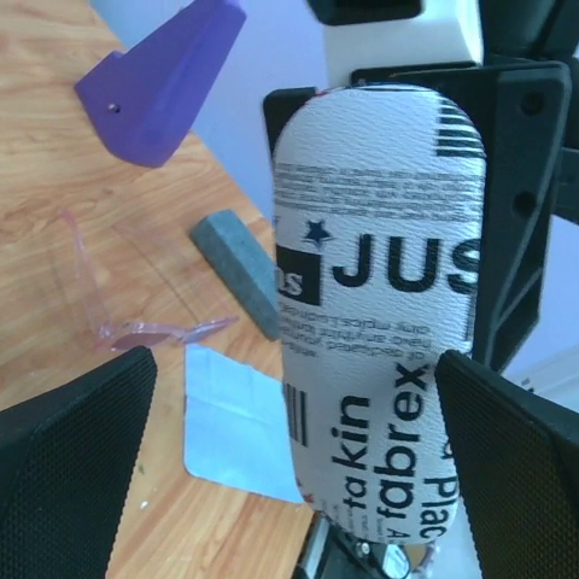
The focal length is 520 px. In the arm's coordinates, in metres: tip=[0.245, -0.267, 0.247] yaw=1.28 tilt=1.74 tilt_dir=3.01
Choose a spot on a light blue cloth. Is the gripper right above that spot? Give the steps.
Light blue cloth: pixel (238, 457)
Spot straight below the gripper: left of the picture
Error right in the picture ~ 0.161 m
Error up in the picture ~ 0.172 m
Picture right, in the arm's axes = (cos(yaw), sin(yaw)) = (cos(1.28), sin(1.28)) = (0.287, 0.958)
Picture up, in the arm's axes = (-sin(yaw), cos(yaw)) = (-0.958, 0.287)
Move = error right * picture right + error up * picture up = 0.161 * (0.287, 0.958) + 0.172 * (-0.958, 0.287) = (-0.119, 0.204) m
New position = tip + move = (0.245, -0.267) + (-0.119, 0.204) = (0.126, -0.063) m
Length of the move = sqrt((-0.119)**2 + 0.204**2) = 0.236 m
Lined up (within 0.02 m)? 0.236 >= 0.02, so no
